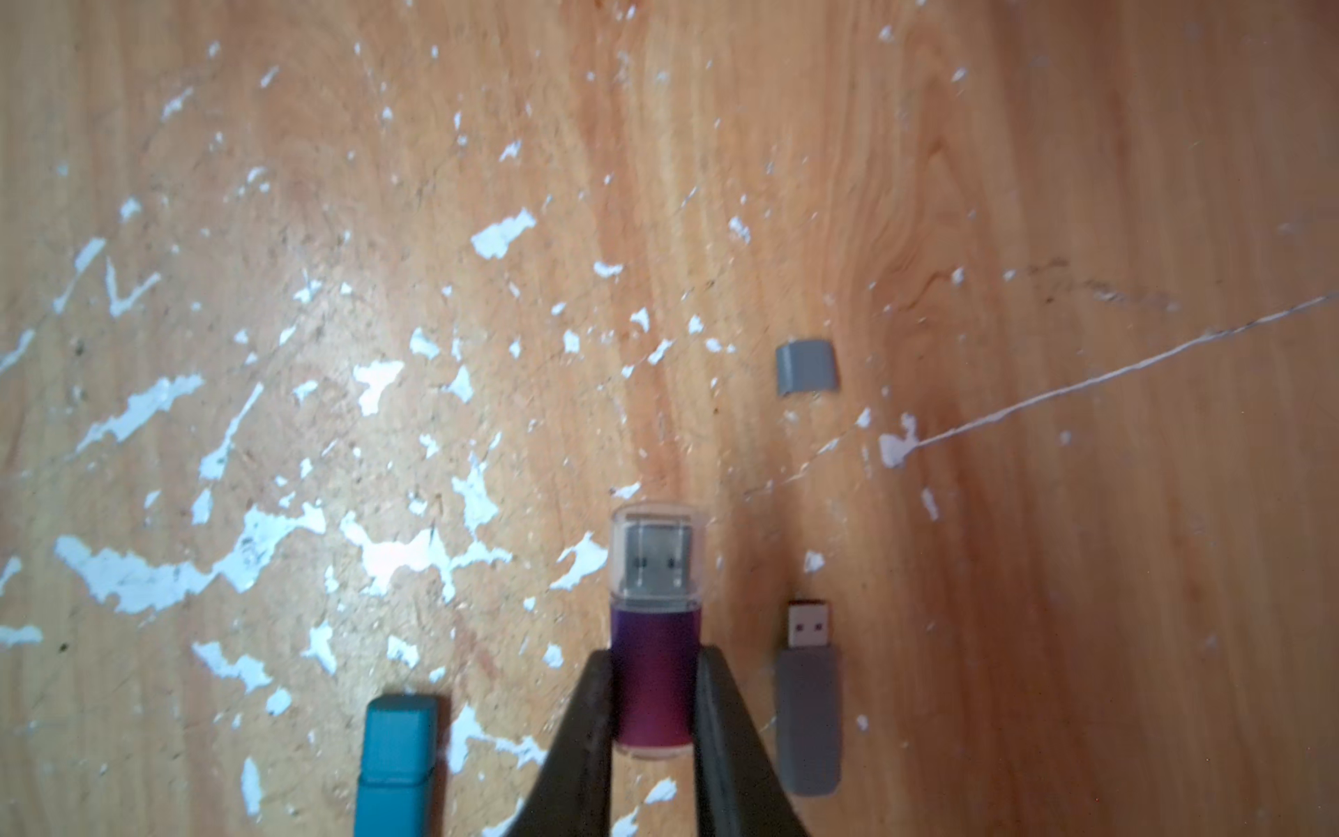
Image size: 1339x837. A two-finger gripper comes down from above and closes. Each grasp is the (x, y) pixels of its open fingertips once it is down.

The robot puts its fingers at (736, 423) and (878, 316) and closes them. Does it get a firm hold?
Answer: No

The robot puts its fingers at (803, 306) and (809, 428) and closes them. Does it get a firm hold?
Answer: Yes

